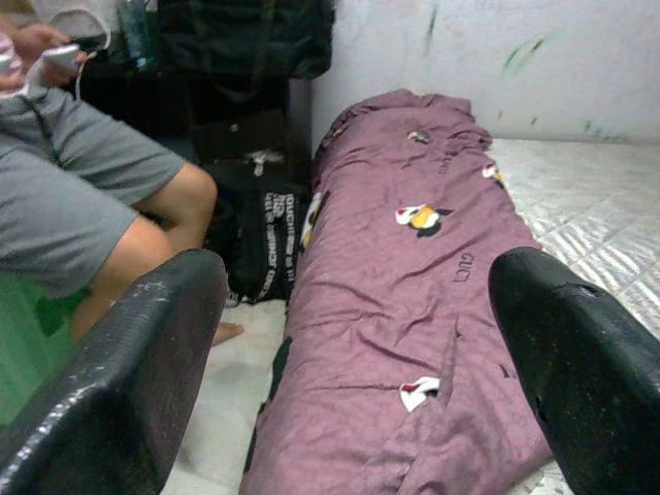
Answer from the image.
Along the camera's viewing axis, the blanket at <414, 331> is 0.583 meters out.
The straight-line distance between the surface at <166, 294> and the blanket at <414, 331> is 0.541 meters.
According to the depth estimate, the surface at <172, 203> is 0.879 meters from the camera.
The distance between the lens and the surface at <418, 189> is 0.990 meters.
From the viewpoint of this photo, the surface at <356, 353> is 0.556 meters away.
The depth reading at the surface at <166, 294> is 0.072 meters.
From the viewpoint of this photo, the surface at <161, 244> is 0.634 meters away.
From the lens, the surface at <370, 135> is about 1.221 meters away.
